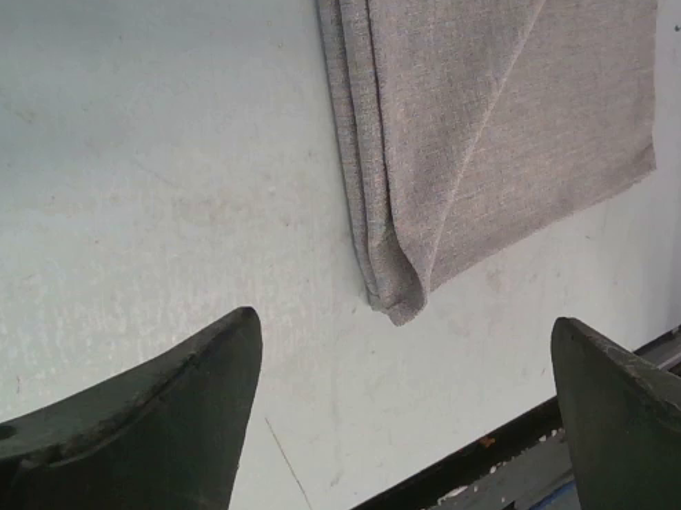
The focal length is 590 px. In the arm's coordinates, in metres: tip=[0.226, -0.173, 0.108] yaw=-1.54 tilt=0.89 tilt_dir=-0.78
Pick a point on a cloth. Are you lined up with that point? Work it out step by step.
Cloth: at (487, 22)
Going straight down, the gripper lands at: (224, 246)
Error right in the picture ~ 0.134 m
Error up in the picture ~ 0.083 m
Picture right, in the arm's axes = (cos(yaw), sin(yaw)) = (cos(-1.54), sin(-1.54)) = (0.031, -1.000)
Picture up, in the arm's axes = (-sin(yaw), cos(yaw)) = (1.000, 0.031)
Move = error right * picture right + error up * picture up = 0.134 * (0.031, -1.000) + 0.083 * (1.000, 0.031) = (0.087, -0.131) m
New position = tip + move = (0.226, -0.173) + (0.087, -0.131) = (0.313, -0.304) m
Distance to move = sqrt(0.087**2 + (-0.131)**2) = 0.157 m
Lined up (within 0.02 m)? 0.157 >= 0.02, so no
